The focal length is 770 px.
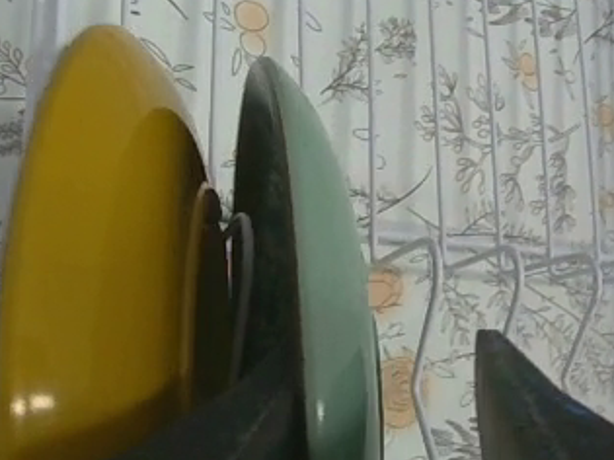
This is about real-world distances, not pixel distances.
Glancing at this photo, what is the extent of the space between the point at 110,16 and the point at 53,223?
156mm

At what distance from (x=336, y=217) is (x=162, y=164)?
29 mm

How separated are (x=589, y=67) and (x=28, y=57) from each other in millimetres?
258

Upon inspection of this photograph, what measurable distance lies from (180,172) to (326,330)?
0.139 ft

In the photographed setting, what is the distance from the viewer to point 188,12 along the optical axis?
25.8 cm

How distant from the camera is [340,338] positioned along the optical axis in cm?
10.9

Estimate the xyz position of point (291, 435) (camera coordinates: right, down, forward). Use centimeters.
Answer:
(-0.2, 2.6, 9.7)

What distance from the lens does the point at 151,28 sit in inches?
9.89

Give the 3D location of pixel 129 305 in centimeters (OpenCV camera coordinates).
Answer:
(-2.4, 1.1, 11.1)

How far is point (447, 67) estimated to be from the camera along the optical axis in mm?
316

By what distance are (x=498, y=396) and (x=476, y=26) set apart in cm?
25.4

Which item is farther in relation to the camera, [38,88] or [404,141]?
[404,141]

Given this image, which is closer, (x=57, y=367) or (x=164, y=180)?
(x=57, y=367)

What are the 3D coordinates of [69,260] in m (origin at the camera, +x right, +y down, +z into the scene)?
(-0.031, 0.004, 0.105)

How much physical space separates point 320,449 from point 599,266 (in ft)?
0.923

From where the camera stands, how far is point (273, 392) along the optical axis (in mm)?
106

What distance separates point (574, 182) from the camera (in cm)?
34.9

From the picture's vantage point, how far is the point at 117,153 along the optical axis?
0.119 meters

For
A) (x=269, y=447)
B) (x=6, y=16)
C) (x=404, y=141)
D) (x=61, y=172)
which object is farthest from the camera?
(x=404, y=141)

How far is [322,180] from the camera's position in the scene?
0.127 meters

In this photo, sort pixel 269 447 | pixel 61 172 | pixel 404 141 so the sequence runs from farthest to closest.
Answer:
pixel 404 141, pixel 61 172, pixel 269 447

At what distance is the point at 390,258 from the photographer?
286 mm

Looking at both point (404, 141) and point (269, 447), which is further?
point (404, 141)
